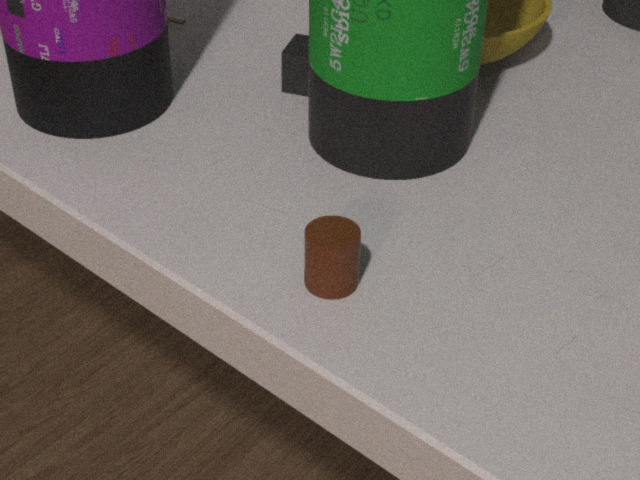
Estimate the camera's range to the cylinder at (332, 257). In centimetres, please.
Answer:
Approximately 36.7 centimeters
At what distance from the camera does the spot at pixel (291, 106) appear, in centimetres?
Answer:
Approximately 49.1 centimeters
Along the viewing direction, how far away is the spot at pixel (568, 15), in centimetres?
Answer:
Approximately 57.5 centimeters
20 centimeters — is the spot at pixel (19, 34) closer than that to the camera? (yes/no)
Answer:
No
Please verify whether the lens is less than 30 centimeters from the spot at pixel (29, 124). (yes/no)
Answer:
No
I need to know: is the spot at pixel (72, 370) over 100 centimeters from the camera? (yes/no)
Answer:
Yes
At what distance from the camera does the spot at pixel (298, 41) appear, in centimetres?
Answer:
Approximately 49.8 centimeters
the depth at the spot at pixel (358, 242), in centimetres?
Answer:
Approximately 37.0 centimeters
